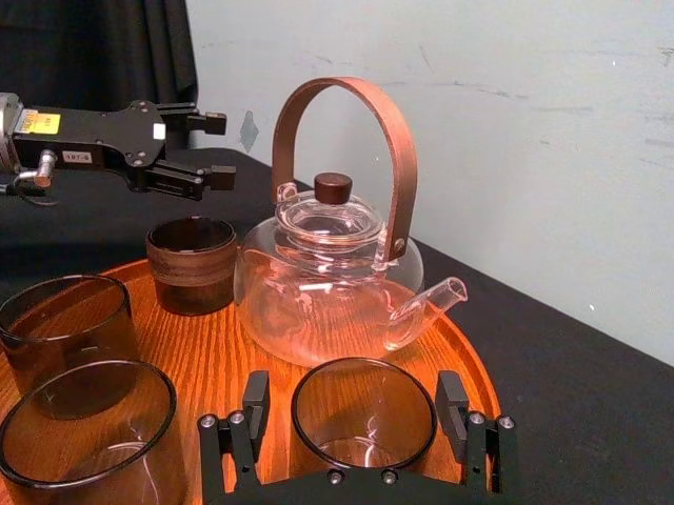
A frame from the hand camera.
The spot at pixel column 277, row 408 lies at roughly 25.9 cm from the camera.
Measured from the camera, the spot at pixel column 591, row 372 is 31.0 cm away.
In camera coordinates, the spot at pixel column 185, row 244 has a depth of 36.5 cm.
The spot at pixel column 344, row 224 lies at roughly 28.4 cm from the camera.
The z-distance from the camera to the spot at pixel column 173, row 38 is 90.3 cm.
